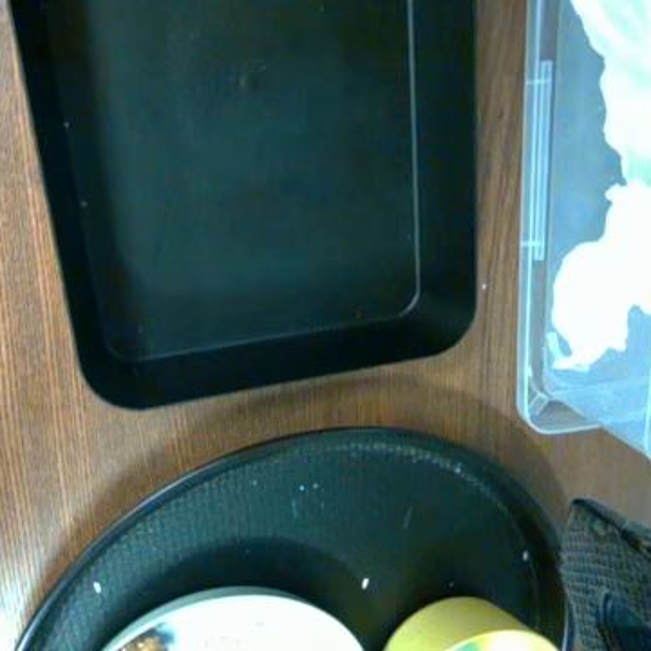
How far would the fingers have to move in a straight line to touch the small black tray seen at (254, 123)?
roughly 22.6 cm
